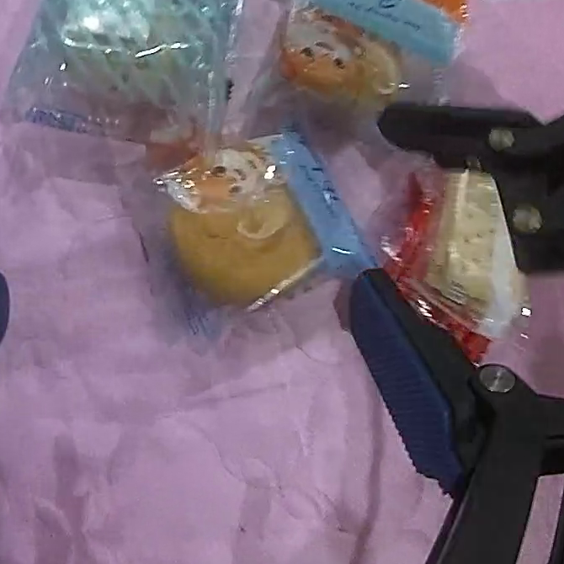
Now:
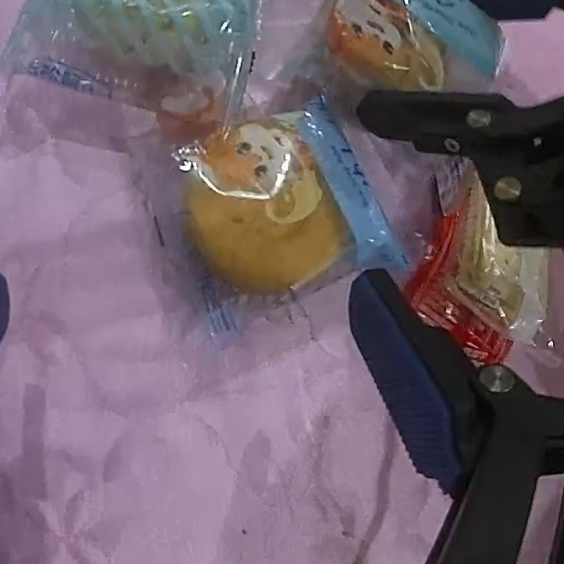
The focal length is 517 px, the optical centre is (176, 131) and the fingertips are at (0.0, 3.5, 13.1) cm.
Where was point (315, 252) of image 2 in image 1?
[287, 263]
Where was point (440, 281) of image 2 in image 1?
[409, 283]
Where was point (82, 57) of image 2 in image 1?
[74, 101]
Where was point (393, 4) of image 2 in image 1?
[338, 21]
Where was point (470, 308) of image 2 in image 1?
[439, 306]
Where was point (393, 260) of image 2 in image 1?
[364, 267]
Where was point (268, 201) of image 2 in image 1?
[241, 218]
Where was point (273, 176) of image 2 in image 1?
[245, 195]
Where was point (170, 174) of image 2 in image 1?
[154, 199]
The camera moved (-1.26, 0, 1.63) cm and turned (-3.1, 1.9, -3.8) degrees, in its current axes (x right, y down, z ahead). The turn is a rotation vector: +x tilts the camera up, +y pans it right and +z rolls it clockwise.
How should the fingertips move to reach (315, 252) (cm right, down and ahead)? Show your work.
In image 1: (287, 263)
Lens distortion: small
With the camera's turn undone = (287, 263) rotated by (3.1, -1.9, 3.8) degrees = (260, 239)
Shift in x = 260 - 315 = -55 px
Pixels from centre = 260 - 176 = 84 px
Depth = (focal length × move right - pixels from centre × move ahead) / shift = (517 × (-1.26) - 84 × 1.63) / (-55) = (-651.42 - 136.92) / (-55) = -788.34 / (-55) = 14.3 cm
Right of the camera ≈ 4.0 cm
Down from the camera ≈ 3.5 cm
Offset = (right, down, depth) - fingertips = (4.0, 3.5, 14.3) - (0.0, 3.5, 13.1) = (4.0, 0.0, 1.2) cm
Is that point where the fingertips would close? maybe
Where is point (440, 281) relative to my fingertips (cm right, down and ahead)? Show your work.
In image 1: (409, 283)
Lens distortion: too large to triangulate
Estimated depth ≈ 14.5 cm
Right of the camera ≈ 8.5 cm
Down from the camera ≈ 4.8 cm
Offset = (right, down, depth) - fingertips = (8.5, 4.8, 14.5) - (0.0, 3.5, 13.1) = (8.5, 1.3, 1.4) cm
Is that point where the fingertips would close? no
